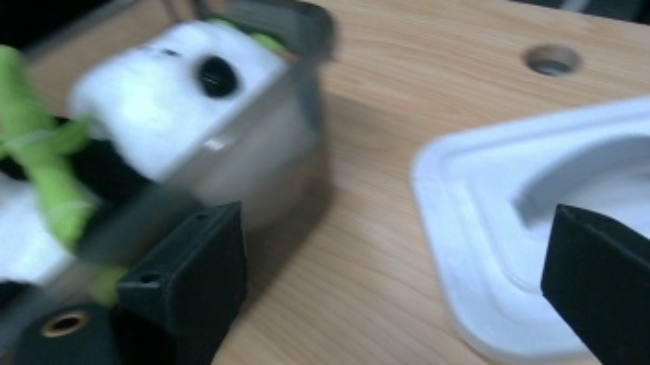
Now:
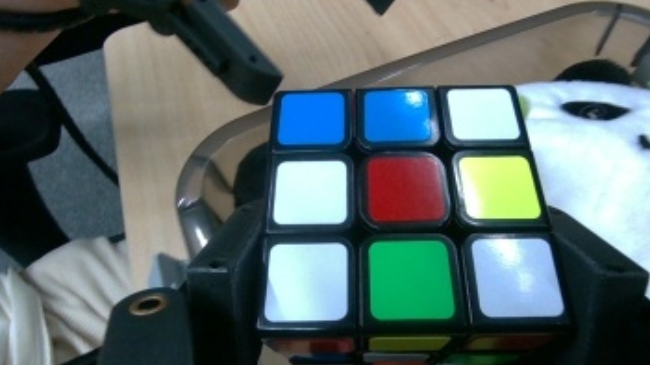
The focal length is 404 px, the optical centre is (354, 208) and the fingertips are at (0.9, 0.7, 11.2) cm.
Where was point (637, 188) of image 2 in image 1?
[162, 81]
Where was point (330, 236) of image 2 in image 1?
out of view
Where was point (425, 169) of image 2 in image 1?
out of view
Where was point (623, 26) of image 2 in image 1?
out of view
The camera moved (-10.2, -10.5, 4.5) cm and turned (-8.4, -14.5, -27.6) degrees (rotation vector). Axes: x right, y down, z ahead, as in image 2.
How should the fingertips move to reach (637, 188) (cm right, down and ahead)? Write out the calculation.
Same point in image 1: (162, 81)
Lens distortion: small
With the camera's turn undone = (162, 81) rotated by (8.4, 14.5, 27.6) degrees = (356, -28)
Parallax in x = 356 − 637 = -281 px
Pixels from centre = 356 − 354 = 2 px
Depth = (focal length × move right − pixels from centre × move ahead) ÷ parallax = (404 × (-10.2) − 2 × 4.5) ÷ (-281) = (-4120.8 − 9) ÷ (-281) = -4129.8 ÷ (-281) = 14.7 cm
Right of the camera = (x − centre x) × depth ÷ focal length = (637 − 354) × 14.7 ÷ 404 = 10.3 cm
Down from the camera = (y − centre y) × depth ÷ focal length = (188 − 208) × 14.7 ÷ 404 = -0.7 cm
Offset = (right, down, depth) − fingertips = (10.3, -0.7, 14.7) − (0.9, 0.7, 11.2) = (9.4, -1.4, 3.5) cm
Between the fingers? no
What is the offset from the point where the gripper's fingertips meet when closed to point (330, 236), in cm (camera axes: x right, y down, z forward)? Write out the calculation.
Same point in image 1: out of view, so can't triangulate
Estimated depth ≈ 8.3 cm
Right of the camera = (x − centre x) × depth ÷ focal length = (330 − 354) × 8.3 ÷ 404 = -0.5 cm
Down from the camera = (y − centre y) × depth ÷ focal length = (236 − 208) × 8.3 ÷ 404 = 0.6 cm
Offset = (right, down, depth) − fingertips = (-0.5, 0.6, 8.3) − (0.9, 0.7, 11.2) = (-1.4, -0.1, -2.9) cm
Between the fingers? maybe
